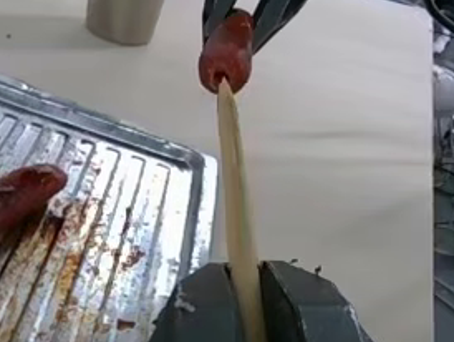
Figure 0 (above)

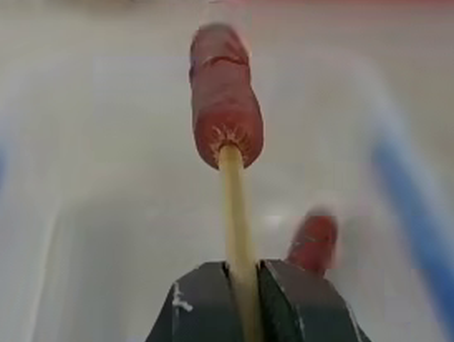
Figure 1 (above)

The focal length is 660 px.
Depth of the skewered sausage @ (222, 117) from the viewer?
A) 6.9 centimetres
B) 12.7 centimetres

B

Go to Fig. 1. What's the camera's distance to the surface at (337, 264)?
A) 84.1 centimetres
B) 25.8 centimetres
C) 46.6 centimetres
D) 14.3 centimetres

B

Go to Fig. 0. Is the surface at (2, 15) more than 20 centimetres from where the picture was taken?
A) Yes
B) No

A

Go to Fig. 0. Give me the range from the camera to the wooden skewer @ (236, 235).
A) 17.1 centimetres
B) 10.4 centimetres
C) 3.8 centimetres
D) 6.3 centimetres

B

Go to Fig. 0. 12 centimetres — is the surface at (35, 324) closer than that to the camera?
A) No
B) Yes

A

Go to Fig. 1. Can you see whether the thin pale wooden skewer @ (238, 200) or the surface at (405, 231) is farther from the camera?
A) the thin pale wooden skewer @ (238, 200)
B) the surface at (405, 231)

B

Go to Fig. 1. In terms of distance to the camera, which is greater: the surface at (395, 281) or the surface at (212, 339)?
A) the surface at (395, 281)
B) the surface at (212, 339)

A

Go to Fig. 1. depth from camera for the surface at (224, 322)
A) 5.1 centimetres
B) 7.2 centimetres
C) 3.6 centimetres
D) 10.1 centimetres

B

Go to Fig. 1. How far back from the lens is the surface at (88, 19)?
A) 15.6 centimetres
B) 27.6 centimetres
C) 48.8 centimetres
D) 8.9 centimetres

C

